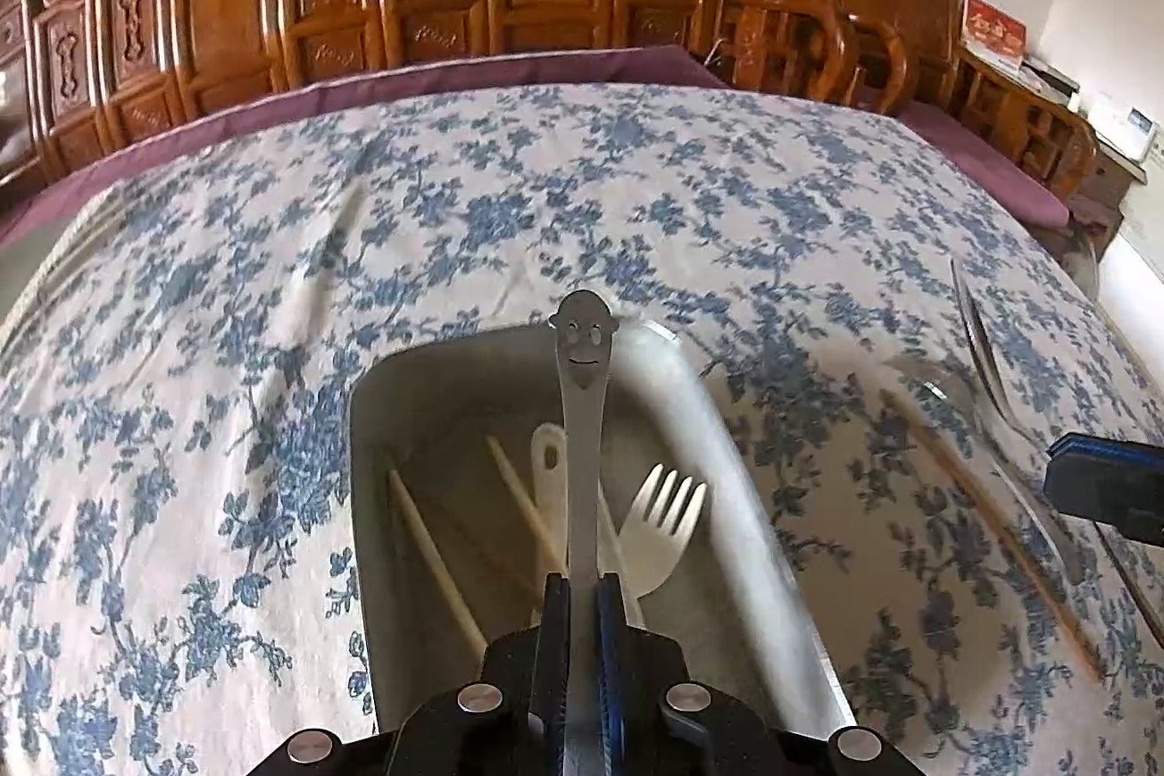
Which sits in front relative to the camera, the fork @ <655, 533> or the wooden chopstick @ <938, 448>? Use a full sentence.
Comparing the fork @ <655, 533> with the wooden chopstick @ <938, 448>, the nearer to the camera is the fork.
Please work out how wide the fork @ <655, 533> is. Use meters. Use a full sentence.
The fork @ <655, 533> has a width of 0.025 meters.
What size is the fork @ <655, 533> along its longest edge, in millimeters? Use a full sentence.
A ruler laid along the fork @ <655, 533> would read about 43 millimeters.
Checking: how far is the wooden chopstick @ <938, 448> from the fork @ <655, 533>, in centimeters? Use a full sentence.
The estimated distance from the fork @ <655, 533> to the wooden chopstick @ <938, 448> is 17.1 centimeters.
